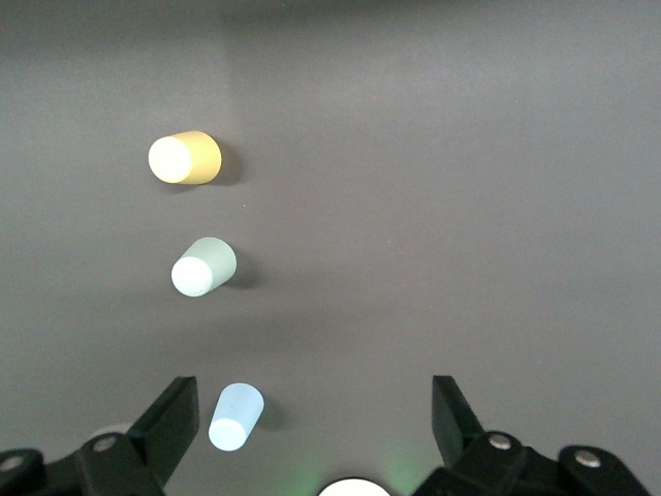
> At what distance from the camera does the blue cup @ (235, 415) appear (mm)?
roughly 603 millimeters
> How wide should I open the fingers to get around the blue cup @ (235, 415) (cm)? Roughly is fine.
roughly 7 centimeters
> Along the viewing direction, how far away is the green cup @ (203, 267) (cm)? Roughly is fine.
roughly 53 centimeters
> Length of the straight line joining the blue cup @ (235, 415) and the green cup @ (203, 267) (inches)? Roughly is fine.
roughly 10 inches
